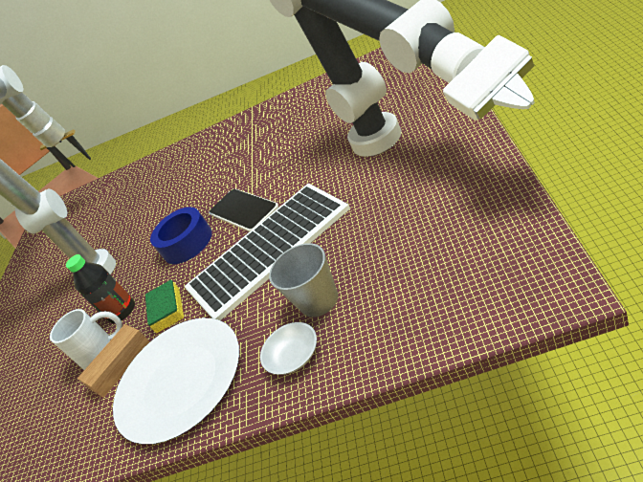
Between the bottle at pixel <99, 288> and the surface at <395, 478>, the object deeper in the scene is the surface at <395, 478>.
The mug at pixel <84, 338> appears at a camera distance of 99.6 centimetres.
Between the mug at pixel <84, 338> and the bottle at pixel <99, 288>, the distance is 10.2 centimetres.
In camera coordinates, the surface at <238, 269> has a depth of 104.5 centimetres.
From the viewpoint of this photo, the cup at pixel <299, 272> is 93.4 centimetres away.
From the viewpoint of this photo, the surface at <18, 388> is 109.4 centimetres away.
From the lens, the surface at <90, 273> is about 105.4 centimetres away.
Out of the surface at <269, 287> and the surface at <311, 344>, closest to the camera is the surface at <311, 344>.
